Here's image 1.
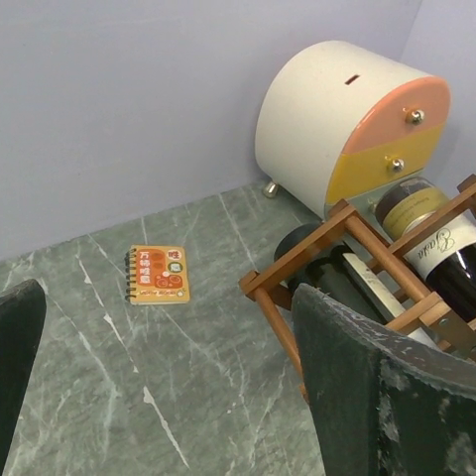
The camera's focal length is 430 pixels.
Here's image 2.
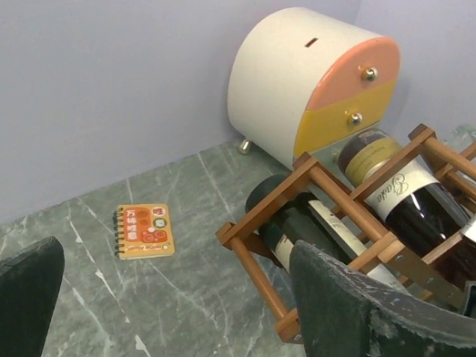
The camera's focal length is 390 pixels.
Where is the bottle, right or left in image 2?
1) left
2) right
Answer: 2)
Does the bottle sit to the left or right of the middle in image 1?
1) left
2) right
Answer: 2)
